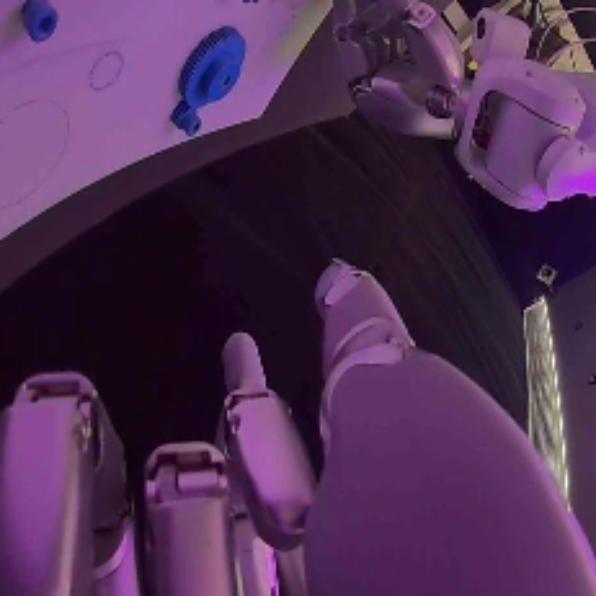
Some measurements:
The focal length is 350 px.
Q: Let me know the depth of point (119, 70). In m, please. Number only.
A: 0.204
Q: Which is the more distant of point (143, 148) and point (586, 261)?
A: point (586, 261)
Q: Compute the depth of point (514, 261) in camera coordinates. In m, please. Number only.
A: 2.451
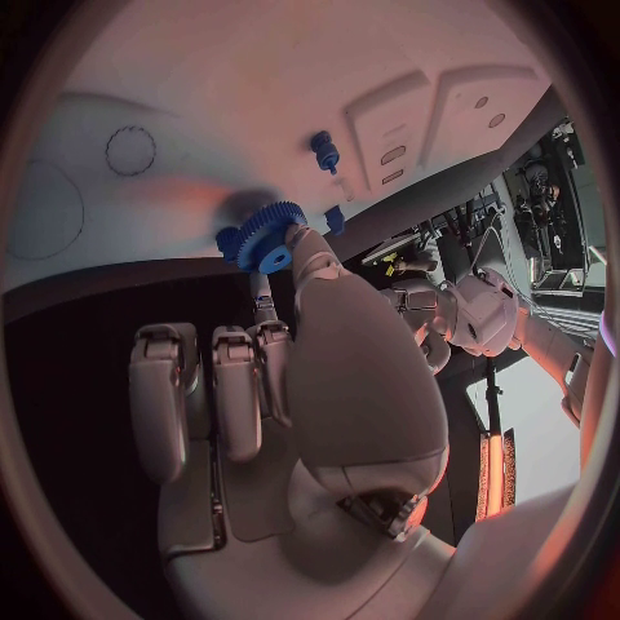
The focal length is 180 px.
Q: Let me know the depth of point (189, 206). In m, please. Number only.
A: 0.092
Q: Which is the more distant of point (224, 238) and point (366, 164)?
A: point (224, 238)
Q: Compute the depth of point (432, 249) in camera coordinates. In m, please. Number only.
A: 1.220
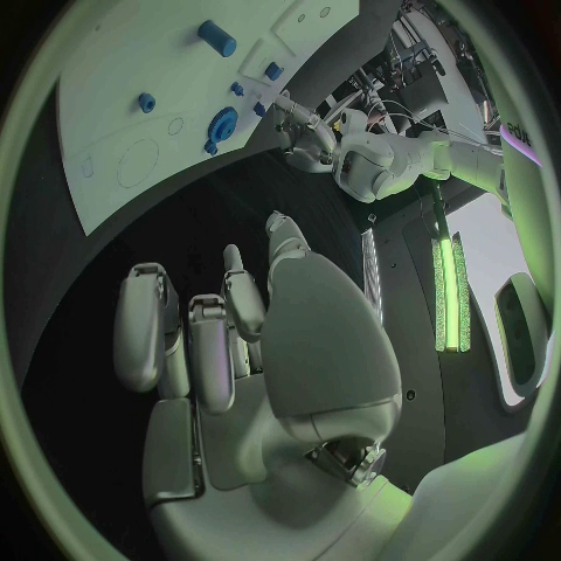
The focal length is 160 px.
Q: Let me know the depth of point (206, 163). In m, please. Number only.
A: 0.308
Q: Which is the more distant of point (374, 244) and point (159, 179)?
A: point (374, 244)
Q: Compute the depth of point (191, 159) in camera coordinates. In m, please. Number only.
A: 0.236
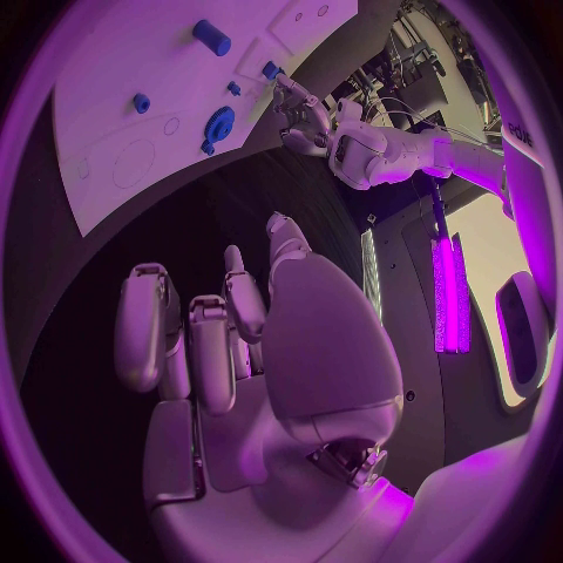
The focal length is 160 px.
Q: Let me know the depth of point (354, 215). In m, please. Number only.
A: 2.494
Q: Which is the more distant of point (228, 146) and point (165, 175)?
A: point (228, 146)
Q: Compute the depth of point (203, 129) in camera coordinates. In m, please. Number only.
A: 0.202
